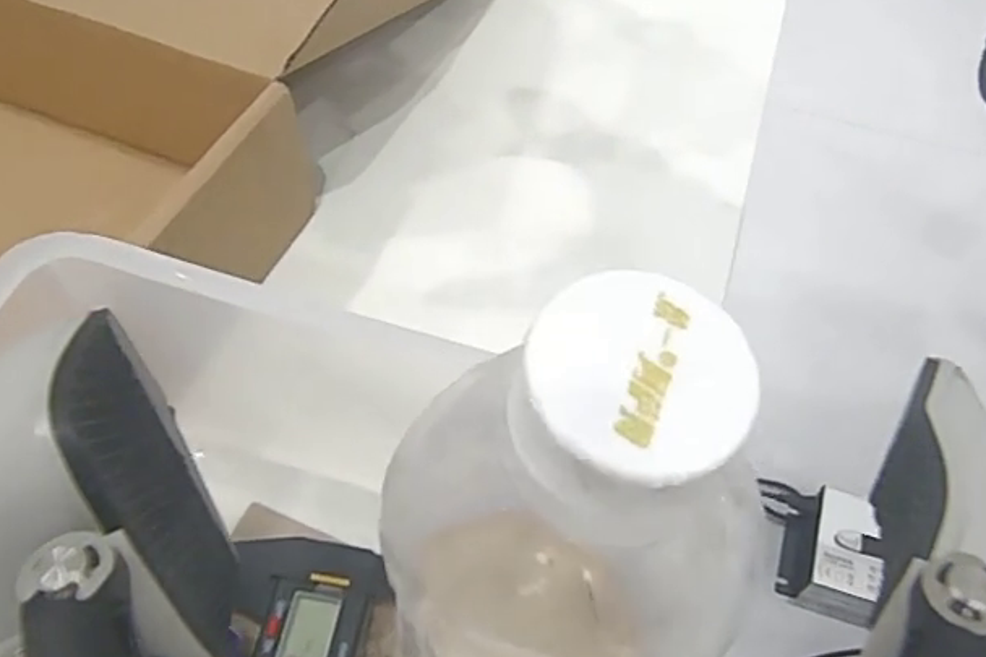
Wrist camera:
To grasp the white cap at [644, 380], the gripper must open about 3 cm.
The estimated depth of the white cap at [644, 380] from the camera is 9 cm.
